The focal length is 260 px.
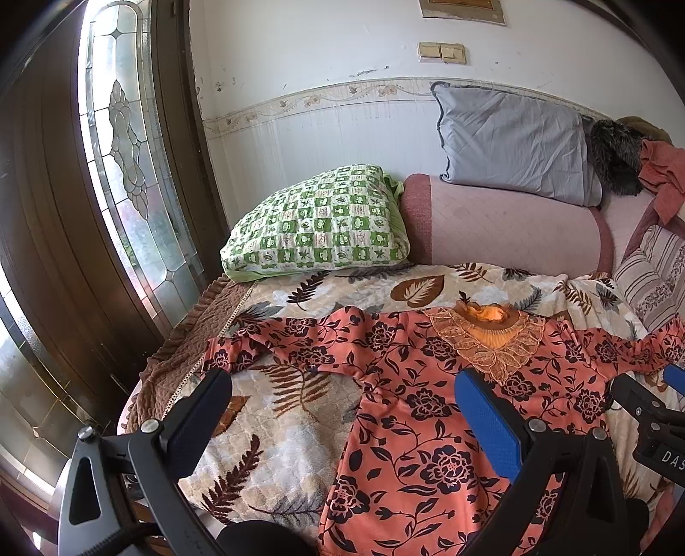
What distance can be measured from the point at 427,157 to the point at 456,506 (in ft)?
3.333

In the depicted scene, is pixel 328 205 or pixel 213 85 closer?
pixel 328 205

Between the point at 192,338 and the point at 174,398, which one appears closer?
the point at 174,398

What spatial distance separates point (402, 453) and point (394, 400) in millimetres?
92

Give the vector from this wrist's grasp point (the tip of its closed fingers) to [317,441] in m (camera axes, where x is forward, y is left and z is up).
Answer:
(0.199, 0.033, -0.173)

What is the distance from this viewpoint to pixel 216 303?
672 mm

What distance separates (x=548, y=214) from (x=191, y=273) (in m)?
1.402

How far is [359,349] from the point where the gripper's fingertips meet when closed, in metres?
0.347

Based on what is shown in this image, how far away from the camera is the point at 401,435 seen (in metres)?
0.332

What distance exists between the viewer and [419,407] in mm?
371

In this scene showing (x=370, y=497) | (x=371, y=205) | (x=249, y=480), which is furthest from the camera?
(x=371, y=205)

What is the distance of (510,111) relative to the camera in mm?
571

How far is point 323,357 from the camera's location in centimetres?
47.5

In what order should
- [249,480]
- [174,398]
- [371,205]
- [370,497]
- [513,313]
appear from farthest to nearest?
[371,205], [513,313], [174,398], [249,480], [370,497]

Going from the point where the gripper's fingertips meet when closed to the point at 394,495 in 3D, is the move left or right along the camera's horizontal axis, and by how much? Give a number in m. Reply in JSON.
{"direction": "right", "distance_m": 0.069}

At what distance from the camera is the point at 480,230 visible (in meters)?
0.685

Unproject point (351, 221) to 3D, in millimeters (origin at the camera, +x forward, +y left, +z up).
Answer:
(657, -26, 186)

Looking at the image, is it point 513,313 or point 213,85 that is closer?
point 513,313

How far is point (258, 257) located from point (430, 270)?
47.3 cm

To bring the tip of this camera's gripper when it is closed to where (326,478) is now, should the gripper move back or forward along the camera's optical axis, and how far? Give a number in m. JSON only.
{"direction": "forward", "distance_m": 0.162}

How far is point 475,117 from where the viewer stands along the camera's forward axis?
24.66 inches

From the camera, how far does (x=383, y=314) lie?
560 millimetres

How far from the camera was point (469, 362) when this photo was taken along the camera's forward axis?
43.7cm

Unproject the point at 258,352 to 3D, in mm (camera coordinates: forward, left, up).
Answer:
(492, 163, -114)

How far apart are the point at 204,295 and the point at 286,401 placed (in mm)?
448

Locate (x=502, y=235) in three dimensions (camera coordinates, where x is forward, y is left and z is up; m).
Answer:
(0.666, -0.481, 0.176)

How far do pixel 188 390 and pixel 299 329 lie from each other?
0.271m
